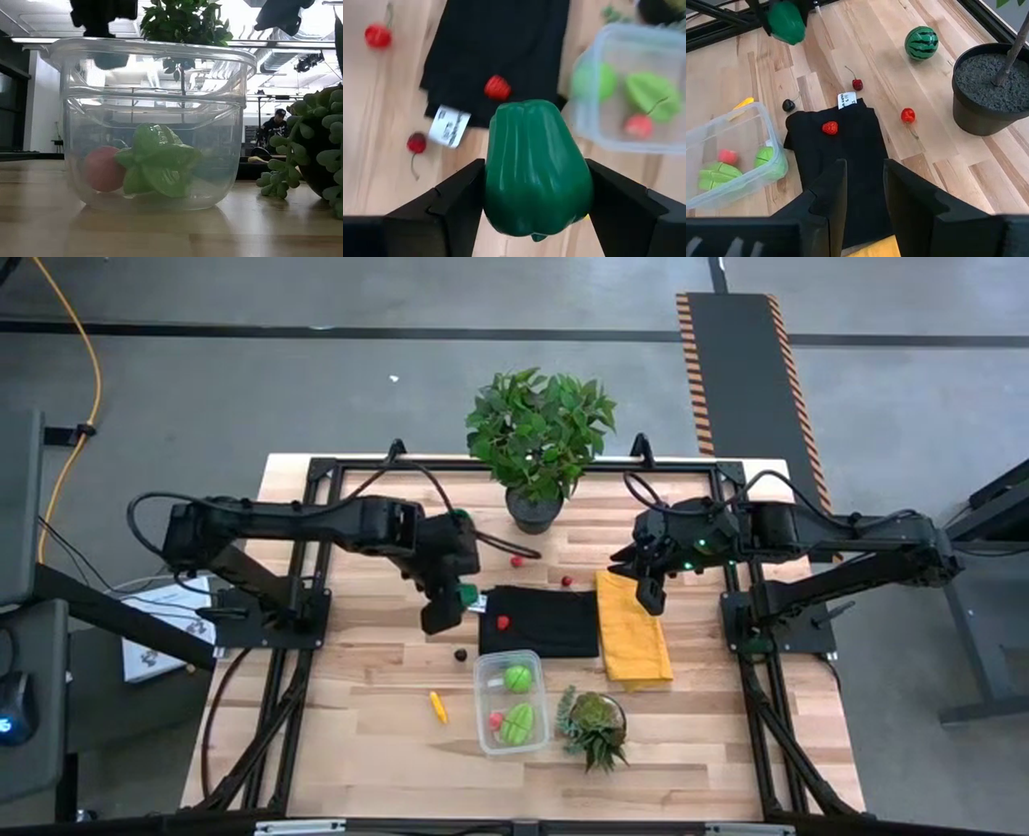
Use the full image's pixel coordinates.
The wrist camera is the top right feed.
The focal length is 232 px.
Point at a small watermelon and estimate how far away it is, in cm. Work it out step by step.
Location: (921, 43)
Opposite edges: (904, 43), (938, 43)
Size in the image = 938 − 904 = 34 px
True size ≈ 6.1 cm
Depth = focal length × true size / size in the image = 232 × 6.1 / 34 = 41.6 cm
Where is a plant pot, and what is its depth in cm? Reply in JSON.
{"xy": [1003, 85], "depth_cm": 31.4}
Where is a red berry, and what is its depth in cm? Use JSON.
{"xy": [830, 128], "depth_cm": 39.9}
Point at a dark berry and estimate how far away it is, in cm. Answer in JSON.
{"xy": [788, 105], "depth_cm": 44.9}
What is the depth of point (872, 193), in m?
0.341
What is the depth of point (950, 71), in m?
0.442
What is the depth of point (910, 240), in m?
0.073
